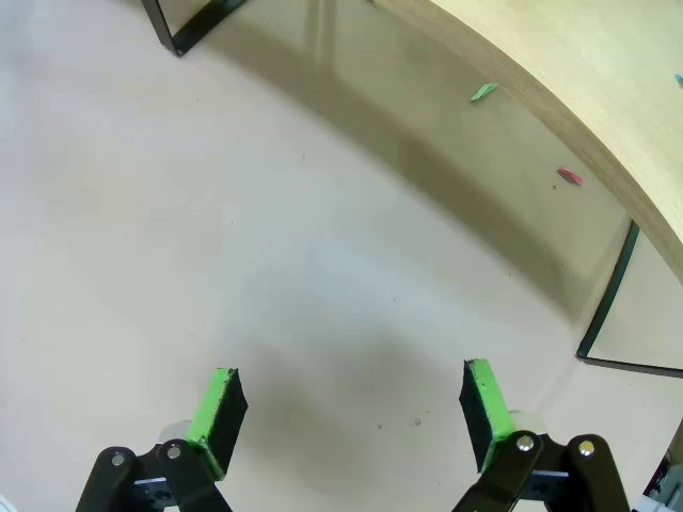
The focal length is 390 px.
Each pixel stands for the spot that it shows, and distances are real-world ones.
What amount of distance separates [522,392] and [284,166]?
9.14 inches

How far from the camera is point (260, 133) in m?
0.249

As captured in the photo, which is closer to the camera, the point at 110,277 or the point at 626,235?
the point at 110,277

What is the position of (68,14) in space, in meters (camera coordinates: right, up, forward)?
(-0.257, 0.235, 0.240)

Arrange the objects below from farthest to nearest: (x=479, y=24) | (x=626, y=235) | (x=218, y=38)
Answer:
(x=626, y=235), (x=218, y=38), (x=479, y=24)

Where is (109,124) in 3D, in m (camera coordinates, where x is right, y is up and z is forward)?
(-0.173, 0.103, 0.237)

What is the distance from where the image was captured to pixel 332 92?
257 mm

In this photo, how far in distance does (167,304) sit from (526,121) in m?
0.301

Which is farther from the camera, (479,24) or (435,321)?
(435,321)

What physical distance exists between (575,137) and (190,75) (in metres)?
0.255

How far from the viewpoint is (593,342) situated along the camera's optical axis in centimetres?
26.2

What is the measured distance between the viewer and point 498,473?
75 mm

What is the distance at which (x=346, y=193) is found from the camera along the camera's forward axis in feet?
0.823

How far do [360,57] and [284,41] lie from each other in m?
0.059

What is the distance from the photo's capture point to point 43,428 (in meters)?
0.210

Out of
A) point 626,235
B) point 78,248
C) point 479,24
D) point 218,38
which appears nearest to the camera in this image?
point 479,24

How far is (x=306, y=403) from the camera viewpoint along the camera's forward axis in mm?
235

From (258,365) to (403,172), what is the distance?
160 millimetres

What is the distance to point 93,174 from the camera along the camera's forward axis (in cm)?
23.3

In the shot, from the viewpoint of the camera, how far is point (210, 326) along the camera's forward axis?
0.766ft

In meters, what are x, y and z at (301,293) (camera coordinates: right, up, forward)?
(-0.026, -0.019, 0.242)

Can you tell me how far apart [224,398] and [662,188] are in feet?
0.543

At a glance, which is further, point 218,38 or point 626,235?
point 626,235
